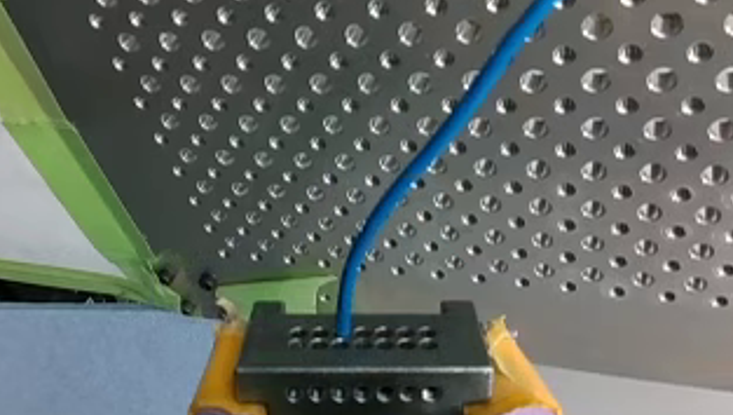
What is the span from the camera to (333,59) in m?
0.270

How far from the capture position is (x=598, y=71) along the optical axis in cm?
24.1

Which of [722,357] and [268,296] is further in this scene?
[268,296]

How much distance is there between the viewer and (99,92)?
1.050 feet

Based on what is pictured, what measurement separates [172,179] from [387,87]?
0.445 ft

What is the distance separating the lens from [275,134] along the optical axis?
306 mm

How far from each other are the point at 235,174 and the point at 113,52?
74 millimetres

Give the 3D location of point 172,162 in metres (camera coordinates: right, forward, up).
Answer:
(-0.094, 0.341, 0.021)

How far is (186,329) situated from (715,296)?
31.5 cm

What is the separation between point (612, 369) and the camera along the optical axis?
1.166 feet

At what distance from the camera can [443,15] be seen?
0.241 metres

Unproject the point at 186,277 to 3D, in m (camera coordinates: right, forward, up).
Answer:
(-0.107, 0.414, -0.042)

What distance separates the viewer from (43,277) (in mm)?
484

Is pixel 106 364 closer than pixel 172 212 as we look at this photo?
No

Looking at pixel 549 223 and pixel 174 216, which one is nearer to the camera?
pixel 549 223

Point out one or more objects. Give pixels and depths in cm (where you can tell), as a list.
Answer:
- blue cable [443,134]
- perforated counter [694,205]: 26.6 cm

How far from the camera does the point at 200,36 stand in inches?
10.98

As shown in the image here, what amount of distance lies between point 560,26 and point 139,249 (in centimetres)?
27.7
